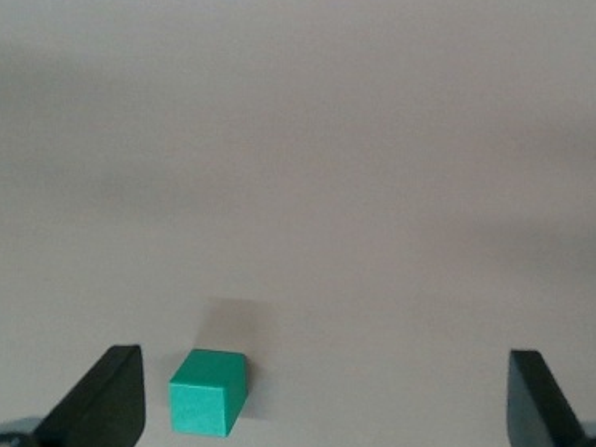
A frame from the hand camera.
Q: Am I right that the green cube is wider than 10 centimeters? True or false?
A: False
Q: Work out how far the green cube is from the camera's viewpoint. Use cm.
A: The green cube has a depth from the camera of 50.4 centimeters.
